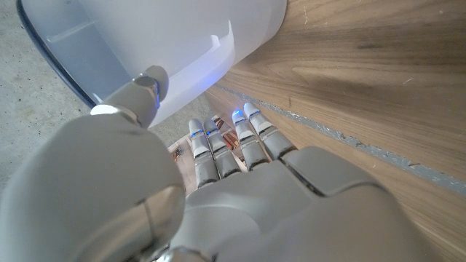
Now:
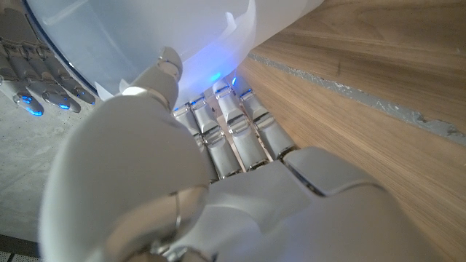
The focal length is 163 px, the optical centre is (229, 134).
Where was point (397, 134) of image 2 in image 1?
[334, 148]
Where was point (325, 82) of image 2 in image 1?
[284, 112]
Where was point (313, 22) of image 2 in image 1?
[268, 70]
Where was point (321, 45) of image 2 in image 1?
[276, 86]
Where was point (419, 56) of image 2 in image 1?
[328, 95]
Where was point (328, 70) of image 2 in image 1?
[284, 103]
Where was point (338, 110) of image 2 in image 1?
[297, 133]
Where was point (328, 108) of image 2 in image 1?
[290, 132]
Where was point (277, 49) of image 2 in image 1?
[248, 87]
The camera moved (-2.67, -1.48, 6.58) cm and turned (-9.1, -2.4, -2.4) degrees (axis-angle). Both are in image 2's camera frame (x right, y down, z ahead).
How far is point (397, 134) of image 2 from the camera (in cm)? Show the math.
Match in image 1: (334, 148)
Lens distortion: small
Without the rotation = (334, 148) rotated by (9.1, 2.4, 2.4) degrees = (343, 127)
Parallax in x = 343 - 397 = -54 px
Pixels from centre = 343 - 229 = 114 px
Depth = (focal length * move right - pixels from centre * move ahead) / parallax = (163 * (-2.67) - 114 * 6.58) / (-54) = (-435.21 - 750.12) / (-54) = -1185.33 / (-54) = 22.0 cm
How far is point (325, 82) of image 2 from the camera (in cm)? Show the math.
Match in image 1: (284, 112)
Lens distortion: small
Without the rotation = (284, 112) rotated by (9.1, 2.4, 2.4) degrees = (295, 87)
Parallax in x = 295 - 325 = -30 px
Pixels from centre = 295 - 229 = 66 px
Depth = (focal length * move right - pixels from centre * move ahead) / parallax = (163 * (-2.67) - 66 * 6.58) / (-30) = (-435.21 - 434.28) / (-30) = -869.49 / (-30) = 29.0 cm
